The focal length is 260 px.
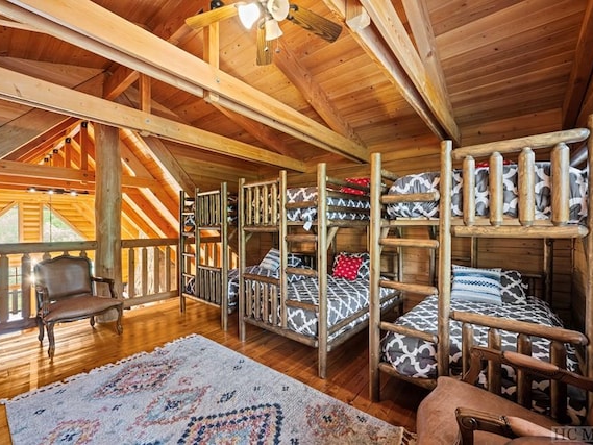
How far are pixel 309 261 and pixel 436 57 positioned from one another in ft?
10.9

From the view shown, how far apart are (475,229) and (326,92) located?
9.04 feet

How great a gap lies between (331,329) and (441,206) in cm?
141

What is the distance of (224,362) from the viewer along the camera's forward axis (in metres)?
2.43

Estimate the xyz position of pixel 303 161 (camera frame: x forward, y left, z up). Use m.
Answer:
(5.05, -0.13, 1.19)

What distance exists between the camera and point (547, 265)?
2.93 meters

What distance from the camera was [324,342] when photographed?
2.27 m

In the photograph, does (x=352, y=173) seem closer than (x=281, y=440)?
No

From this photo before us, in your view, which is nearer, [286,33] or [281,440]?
[281,440]

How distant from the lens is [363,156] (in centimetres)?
416

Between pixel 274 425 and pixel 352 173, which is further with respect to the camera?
pixel 352 173

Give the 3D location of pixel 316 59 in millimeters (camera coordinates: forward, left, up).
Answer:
(3120, -228, 1947)

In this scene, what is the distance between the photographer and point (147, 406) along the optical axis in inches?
71.6

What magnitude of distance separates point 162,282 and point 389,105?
15.3 feet

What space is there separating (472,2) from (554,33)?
0.76 m

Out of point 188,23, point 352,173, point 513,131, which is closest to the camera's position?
point 188,23

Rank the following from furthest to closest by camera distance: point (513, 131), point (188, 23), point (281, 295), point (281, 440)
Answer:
point (513, 131) → point (281, 295) → point (188, 23) → point (281, 440)

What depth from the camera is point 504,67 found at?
2.66 meters

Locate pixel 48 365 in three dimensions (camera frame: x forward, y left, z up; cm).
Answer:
(233, 233, -134)

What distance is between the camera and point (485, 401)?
49.4 inches

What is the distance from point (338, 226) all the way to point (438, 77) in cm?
191

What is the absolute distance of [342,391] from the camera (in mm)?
2090

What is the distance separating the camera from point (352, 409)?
6.11 ft
